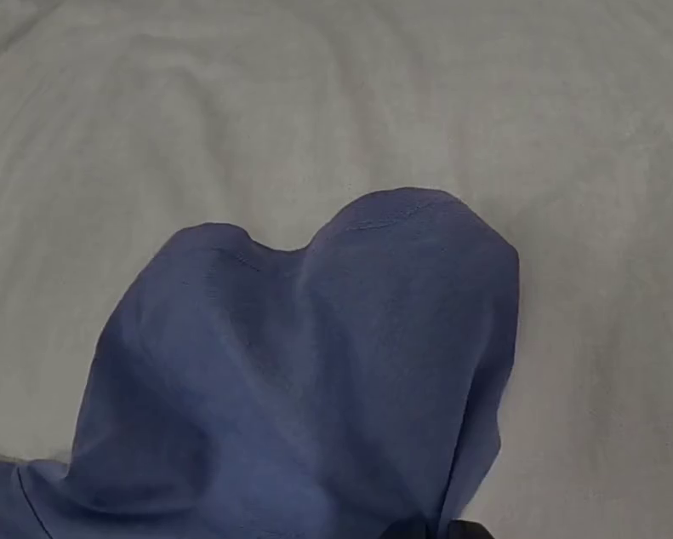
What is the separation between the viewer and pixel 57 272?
0.230 meters

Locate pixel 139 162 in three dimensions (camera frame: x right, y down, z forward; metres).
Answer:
(-0.114, -0.062, 0.264)

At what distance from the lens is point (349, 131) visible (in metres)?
0.238

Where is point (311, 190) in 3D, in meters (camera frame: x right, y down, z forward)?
(-0.012, -0.036, 0.219)

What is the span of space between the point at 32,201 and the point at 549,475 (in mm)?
312

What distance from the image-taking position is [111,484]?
0.500 feet

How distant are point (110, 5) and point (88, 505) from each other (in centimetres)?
48.8

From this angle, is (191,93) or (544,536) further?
(191,93)

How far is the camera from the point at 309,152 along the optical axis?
0.234 metres

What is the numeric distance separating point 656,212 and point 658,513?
0.126m

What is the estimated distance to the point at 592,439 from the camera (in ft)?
0.433

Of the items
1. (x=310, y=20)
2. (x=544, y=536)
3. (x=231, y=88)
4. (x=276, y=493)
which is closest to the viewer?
(x=544, y=536)

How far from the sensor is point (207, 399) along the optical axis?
0.488ft

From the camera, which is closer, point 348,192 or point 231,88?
point 348,192

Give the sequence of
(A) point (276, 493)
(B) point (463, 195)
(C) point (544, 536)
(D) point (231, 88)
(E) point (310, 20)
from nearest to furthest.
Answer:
(C) point (544, 536), (A) point (276, 493), (B) point (463, 195), (D) point (231, 88), (E) point (310, 20)

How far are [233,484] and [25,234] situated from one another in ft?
0.678

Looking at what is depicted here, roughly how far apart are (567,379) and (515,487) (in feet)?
0.135

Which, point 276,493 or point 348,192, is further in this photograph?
point 348,192

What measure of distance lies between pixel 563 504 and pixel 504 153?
0.154 m

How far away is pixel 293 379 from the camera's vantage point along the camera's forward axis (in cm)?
13.7

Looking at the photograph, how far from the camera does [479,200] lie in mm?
196

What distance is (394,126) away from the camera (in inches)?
9.23

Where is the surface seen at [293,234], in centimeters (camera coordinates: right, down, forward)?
(-1.9, -1.5, 20.6)
